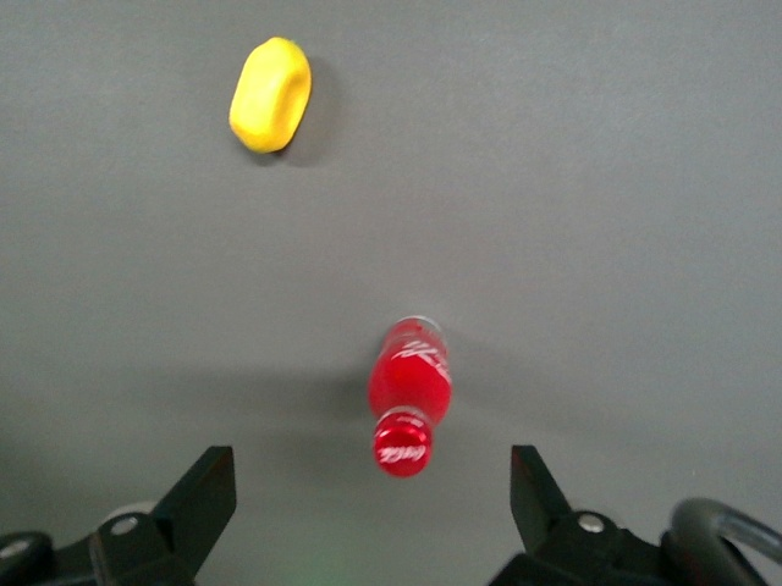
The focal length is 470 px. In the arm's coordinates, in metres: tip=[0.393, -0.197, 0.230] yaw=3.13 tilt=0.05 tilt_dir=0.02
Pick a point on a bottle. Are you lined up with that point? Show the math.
Bottle: pixel (408, 379)
Spot straight below the gripper: (390, 360)
Error right in the picture ≈ 0.010 m
Error up in the picture ≈ -0.005 m
Picture right, in the arm's axes = (cos(yaw), sin(yaw)) = (cos(3.13), sin(3.13)) = (-1.000, 0.012)
Picture up, in the arm's axes = (-sin(yaw), cos(yaw)) = (-0.012, -1.000)
Move = error right × picture right + error up × picture up = 0.010 × (-1.000, 0.012) + (-0.005) × (-0.012, -1.000) = (-0.010, 0.005) m
Target = tip + move = (0.393, -0.197) + (-0.010, 0.005) = (0.383, -0.192) m
Length of the move = √((-0.010)² + 0.005²) = 0.011 m
Lined up (within 0.02 m)? 0.011 < 0.02, so yes
